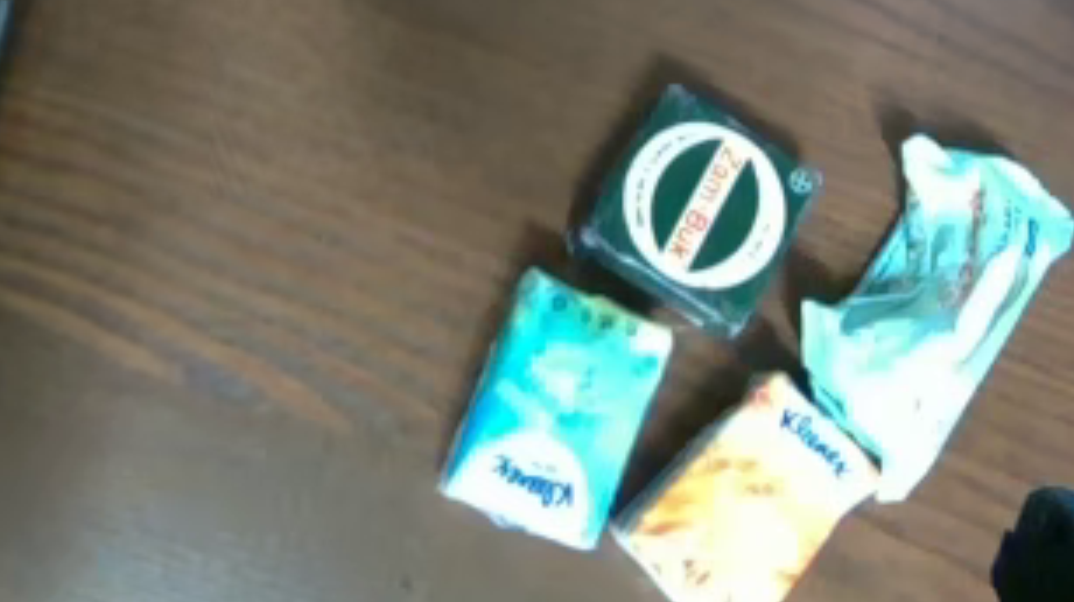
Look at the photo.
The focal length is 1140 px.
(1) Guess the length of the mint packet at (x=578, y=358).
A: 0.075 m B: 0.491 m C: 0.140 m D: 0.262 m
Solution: A
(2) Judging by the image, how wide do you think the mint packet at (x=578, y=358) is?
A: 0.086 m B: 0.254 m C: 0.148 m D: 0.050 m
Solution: D
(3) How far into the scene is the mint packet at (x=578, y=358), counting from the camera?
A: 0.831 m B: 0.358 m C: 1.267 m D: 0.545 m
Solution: B
